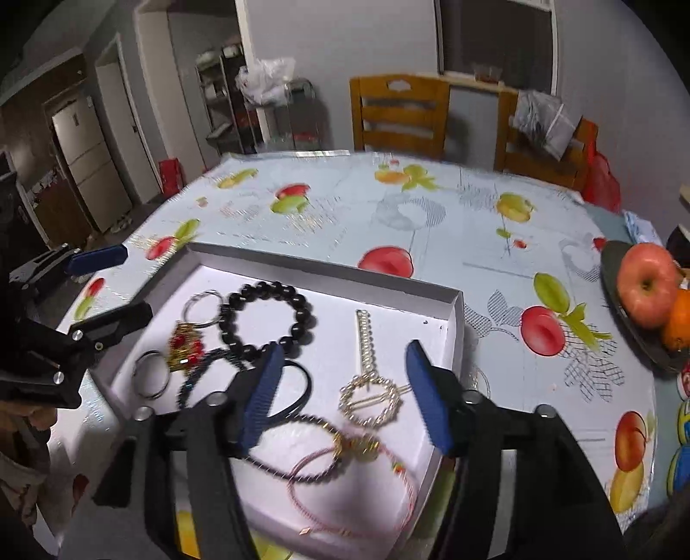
the spot at (521, 325) depth: 19.4 cm
the spot at (456, 167)/the spot at (437, 121) farther from lens: the spot at (437, 121)
relative depth the spot at (308, 275) wrt the spot at (233, 415): 15.8 cm
farther one between the spot at (322, 133) and the spot at (143, 161): the spot at (143, 161)
